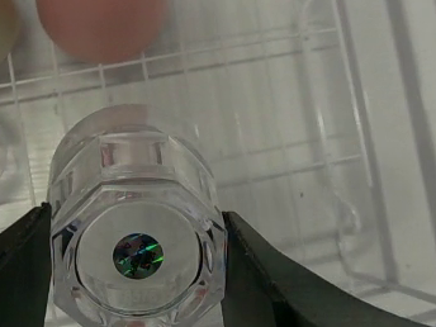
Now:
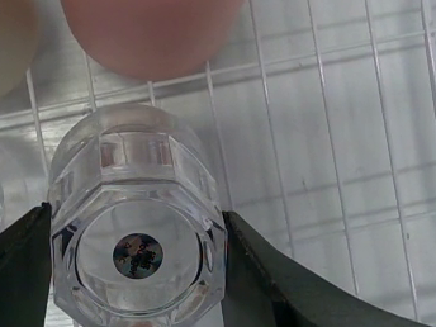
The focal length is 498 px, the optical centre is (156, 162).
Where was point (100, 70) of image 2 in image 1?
[61, 63]
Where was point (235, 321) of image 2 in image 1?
on the gripper
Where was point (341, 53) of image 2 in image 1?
[245, 55]
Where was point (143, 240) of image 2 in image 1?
moved
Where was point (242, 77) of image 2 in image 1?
[170, 71]
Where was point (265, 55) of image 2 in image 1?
[188, 54]
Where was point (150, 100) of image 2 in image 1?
[99, 86]
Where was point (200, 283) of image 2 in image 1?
moved
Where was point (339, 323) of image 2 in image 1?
on the gripper
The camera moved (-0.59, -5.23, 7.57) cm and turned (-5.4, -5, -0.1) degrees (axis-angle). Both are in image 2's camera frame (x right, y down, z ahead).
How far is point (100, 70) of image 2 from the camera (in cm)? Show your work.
Match in image 1: (61, 63)
Lens distortion: small
Without the rotation = (61, 63) rotated by (5.4, 5, 0.1) degrees = (104, 15)
Parallax in y = 15 − 70 = -55 px
Pixels from centre = 15 − 162 = -147 px
Depth = (focal length × move down − pixels from centre × move ahead) ÷ parallax = (498 × (-5.23) − (-147) × 7.57) ÷ (-55) = (-2604.54 − (-1112.79)) ÷ (-55) = -1491.75 ÷ (-55) = 27.1 cm
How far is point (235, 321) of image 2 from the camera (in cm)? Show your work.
Match in image 1: it moves with the camera, so can't triangulate
Depth ≈ 12.0 cm
